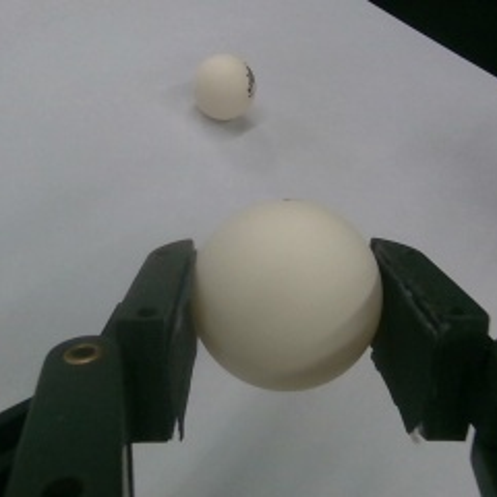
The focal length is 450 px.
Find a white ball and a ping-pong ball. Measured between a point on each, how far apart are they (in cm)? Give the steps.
White ball: at (224, 77), depth ≈ 26.8 cm
Ping-pong ball: at (288, 280), depth ≈ 6.9 cm
Gap across the image ≈ 10.8 cm
Depth gap = 26.8 - 6.9 = 19.9 cm
Straight-line distance = √(gap across the image² + depth gap²) = √(10.8² + 19.9²) = 22.6 cm
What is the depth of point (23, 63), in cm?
28.3
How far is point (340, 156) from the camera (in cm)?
30.4
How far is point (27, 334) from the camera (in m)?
0.182
